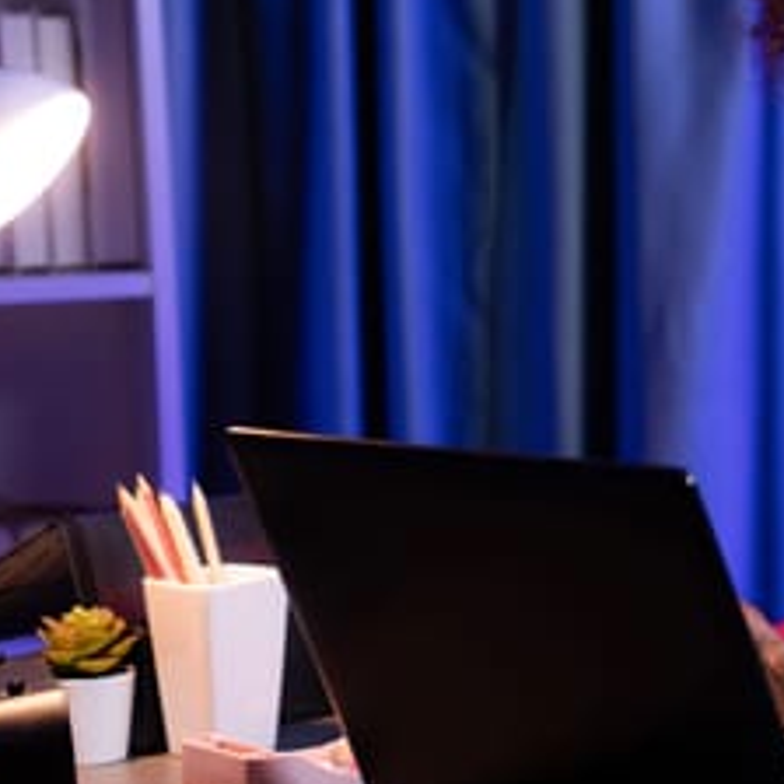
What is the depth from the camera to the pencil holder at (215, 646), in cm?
335.6
